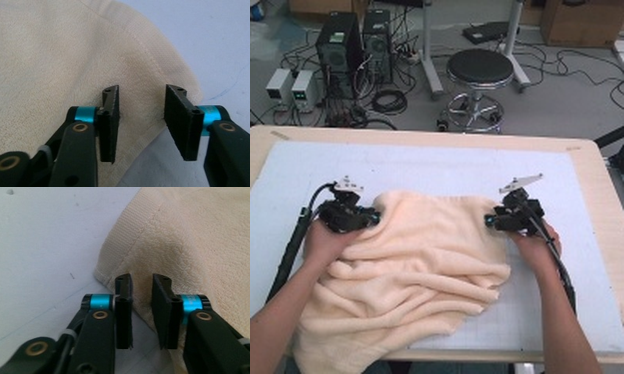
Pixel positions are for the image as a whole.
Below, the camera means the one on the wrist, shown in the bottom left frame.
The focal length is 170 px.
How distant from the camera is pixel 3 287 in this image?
10.7cm

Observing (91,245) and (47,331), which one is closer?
(47,331)

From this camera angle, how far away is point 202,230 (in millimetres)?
149

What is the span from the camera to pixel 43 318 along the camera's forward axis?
0.331 feet

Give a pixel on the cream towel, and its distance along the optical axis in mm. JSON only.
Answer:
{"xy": [213, 245], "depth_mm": 141}

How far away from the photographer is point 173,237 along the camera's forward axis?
0.095 m

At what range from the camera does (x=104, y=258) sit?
9.9 cm

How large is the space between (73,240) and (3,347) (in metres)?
0.081

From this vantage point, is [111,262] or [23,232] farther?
[23,232]

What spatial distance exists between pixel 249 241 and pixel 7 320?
7.60 inches

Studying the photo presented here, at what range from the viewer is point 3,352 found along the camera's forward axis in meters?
0.091

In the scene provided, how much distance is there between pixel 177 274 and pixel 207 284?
20mm

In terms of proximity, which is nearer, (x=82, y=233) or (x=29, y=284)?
(x=29, y=284)

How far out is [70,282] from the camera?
11.3 centimetres

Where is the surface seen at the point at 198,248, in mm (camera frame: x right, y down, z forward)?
(60, -26, 137)

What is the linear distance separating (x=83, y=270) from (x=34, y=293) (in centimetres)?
3.4

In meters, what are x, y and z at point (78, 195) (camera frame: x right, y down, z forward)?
(-0.042, -0.077, 0.152)

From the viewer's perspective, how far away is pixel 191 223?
0.492 feet
